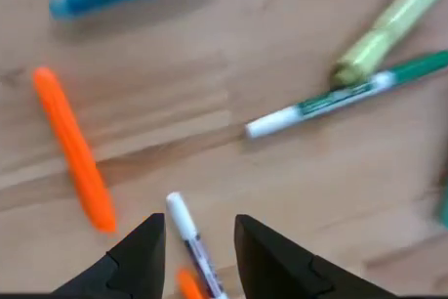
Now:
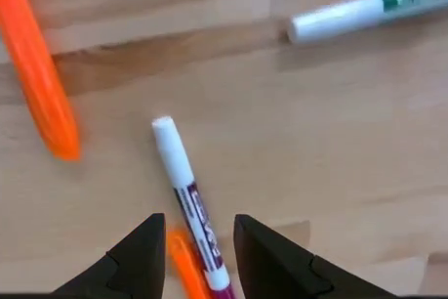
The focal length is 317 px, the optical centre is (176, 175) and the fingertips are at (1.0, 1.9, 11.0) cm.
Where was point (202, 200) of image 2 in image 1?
[205, 244]
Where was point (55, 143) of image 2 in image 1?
[98, 219]
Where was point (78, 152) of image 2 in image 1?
[114, 227]
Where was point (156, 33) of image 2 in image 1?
[162, 142]
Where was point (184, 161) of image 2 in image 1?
[189, 220]
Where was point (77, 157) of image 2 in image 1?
[114, 231]
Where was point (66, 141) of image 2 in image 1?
[106, 216]
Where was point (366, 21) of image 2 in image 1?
[291, 121]
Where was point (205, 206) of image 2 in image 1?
[208, 249]
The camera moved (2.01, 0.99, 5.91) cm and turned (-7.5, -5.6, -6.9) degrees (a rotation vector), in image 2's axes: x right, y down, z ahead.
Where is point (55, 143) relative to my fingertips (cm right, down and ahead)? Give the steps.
In image 1: (98, 219)
Lens distortion: small
Corrected for the turn = (98, 219) rotated by (7.5, 5.6, 6.9) degrees = (129, 169)
Disparity in x = 129 - 55 = 74 px
Pixels from centre = 129 - 176 = -47 px
Depth = (focal length * move right - pixels from centre * move ahead) / disparity = (317 * 2.01 - (-47) * 5.91) / 74 = (637.17 - (-277.77)) / 74 = 914.94 / 74 = 12.4 cm
Right of the camera = (x - centre x) * depth / focal length = (55 - 176) * 12.4 / 317 = -4.7 cm
Down from the camera = (y - centre y) * depth / focal length = (143 - 175) * 12.4 / 317 = -1.3 cm
From the fingertips = (right, down, depth) - fingertips = (-4.7, -1.3, 12.4) - (1.0, 1.9, 11.0) = (-5.7, -3.2, 1.4) cm
Between the fingers? no
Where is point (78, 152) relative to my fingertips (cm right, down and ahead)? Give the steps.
In image 1: (114, 227)
Lens distortion: small
Corrected for the turn = (114, 227) rotated by (7.5, 5.6, 6.9) degrees = (143, 179)
Disparity in x = 143 - 78 = 65 px
Pixels from centre = 143 - 176 = -33 px
Depth = (focal length * move right - pixels from centre * move ahead) / disparity = (317 * 2.01 - (-33) * 5.91) / 65 = (637.17 - (-195.03)) / 65 = 832.2 / 65 = 12.8 cm
Right of the camera = (x - centre x) * depth / focal length = (78 - 176) * 12.8 / 317 = -4.0 cm
Down from the camera = (y - centre y) * depth / focal length = (152 - 175) * 12.8 / 317 = -0.9 cm
From the fingertips = (right, down, depth) - fingertips = (-4.0, -0.9, 12.8) - (1.0, 1.9, 11.0) = (-5.0, -2.8, 1.8) cm
Between the fingers? no
